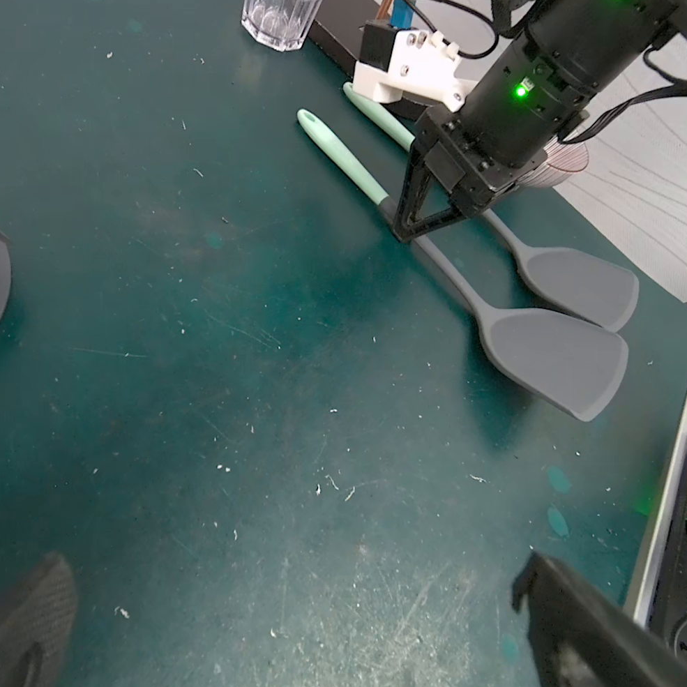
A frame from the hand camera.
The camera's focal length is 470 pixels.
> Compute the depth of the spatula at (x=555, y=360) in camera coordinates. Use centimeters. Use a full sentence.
In camera coordinates, the spatula at (x=555, y=360) has a depth of 32.8 centimetres.
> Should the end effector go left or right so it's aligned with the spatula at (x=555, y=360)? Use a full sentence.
Compared with the jaws, the spatula at (x=555, y=360) is off to the right.
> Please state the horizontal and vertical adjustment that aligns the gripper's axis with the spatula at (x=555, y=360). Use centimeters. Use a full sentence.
In the gripper's frame, pointing the fingers straight at the spatula at (x=555, y=360) calls for a shift of 18.0 centimetres to the right and 8.5 centimetres down.
